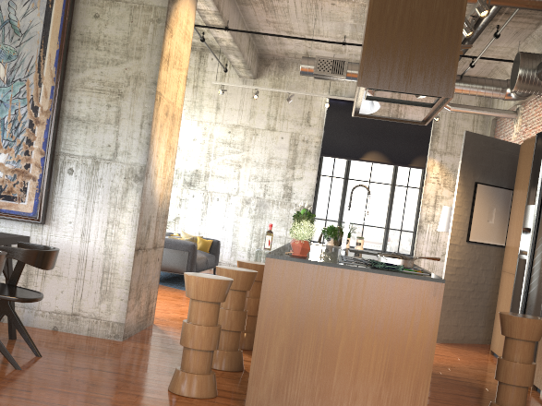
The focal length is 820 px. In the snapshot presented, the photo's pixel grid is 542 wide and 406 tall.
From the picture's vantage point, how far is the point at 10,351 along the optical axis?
721 cm

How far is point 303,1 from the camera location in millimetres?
14368

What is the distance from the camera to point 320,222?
19599mm

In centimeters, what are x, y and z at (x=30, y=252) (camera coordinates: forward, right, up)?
(656, -196, -40)

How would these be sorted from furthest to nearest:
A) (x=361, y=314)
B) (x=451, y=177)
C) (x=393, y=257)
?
(x=451, y=177) → (x=393, y=257) → (x=361, y=314)

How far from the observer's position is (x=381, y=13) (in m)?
5.79

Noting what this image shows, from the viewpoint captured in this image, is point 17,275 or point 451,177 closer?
point 17,275

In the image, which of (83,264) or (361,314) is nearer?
(361,314)

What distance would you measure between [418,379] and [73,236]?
4325 millimetres

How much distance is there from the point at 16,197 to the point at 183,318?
313 cm

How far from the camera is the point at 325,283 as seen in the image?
5714mm

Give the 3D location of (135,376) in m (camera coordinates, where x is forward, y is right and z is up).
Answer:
(6.94, -1.17, -1.49)

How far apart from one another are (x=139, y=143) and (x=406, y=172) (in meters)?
11.9

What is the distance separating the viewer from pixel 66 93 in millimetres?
8575

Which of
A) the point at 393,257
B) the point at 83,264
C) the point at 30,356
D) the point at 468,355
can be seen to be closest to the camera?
the point at 393,257

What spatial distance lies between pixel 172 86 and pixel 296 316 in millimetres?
4299

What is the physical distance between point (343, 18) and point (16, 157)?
8.32 meters

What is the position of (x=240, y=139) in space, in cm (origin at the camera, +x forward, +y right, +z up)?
(1968, -74, 151)

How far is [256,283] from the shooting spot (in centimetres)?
913

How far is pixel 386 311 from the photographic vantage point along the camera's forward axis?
5.68 metres

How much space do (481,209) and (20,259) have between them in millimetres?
7776

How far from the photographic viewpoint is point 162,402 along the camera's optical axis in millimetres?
6155

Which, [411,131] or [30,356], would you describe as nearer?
[30,356]
